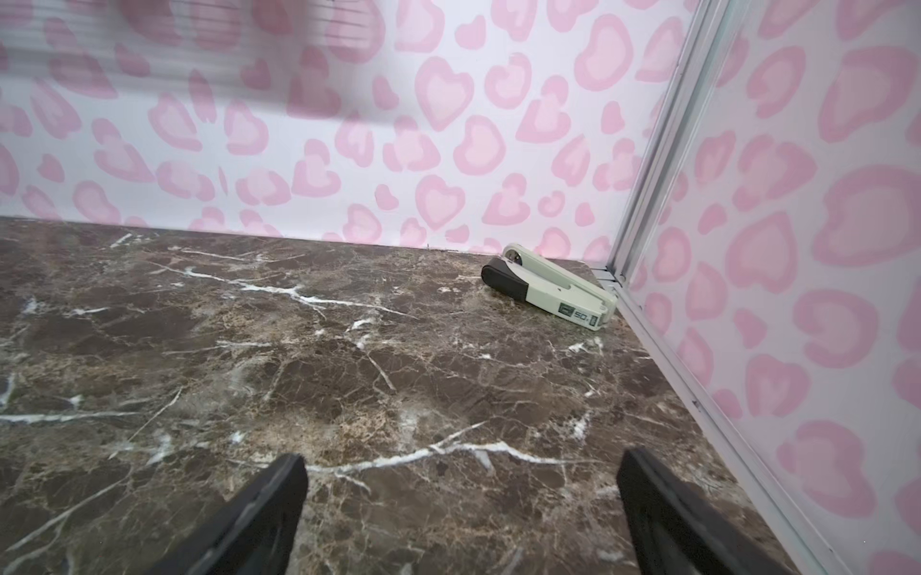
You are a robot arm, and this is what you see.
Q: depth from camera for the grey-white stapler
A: Roughly 35.9 centimetres.
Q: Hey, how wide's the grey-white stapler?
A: Roughly 5.4 centimetres.
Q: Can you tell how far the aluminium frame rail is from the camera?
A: Roughly 42.2 centimetres.
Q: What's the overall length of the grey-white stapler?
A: Roughly 14.4 centimetres.
